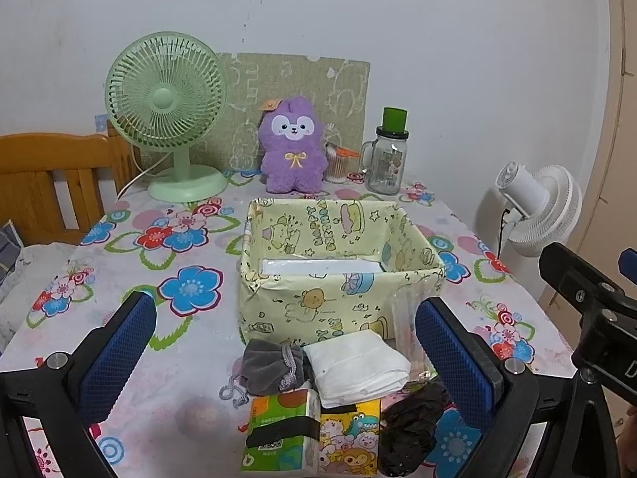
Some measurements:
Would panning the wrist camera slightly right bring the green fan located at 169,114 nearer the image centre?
no
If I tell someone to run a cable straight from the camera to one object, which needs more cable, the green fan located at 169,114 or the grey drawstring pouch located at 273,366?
the green fan
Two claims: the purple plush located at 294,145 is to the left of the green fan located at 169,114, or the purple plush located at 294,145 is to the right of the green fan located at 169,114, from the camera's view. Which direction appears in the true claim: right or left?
right
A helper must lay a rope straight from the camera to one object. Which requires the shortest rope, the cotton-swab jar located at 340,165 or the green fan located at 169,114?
the green fan
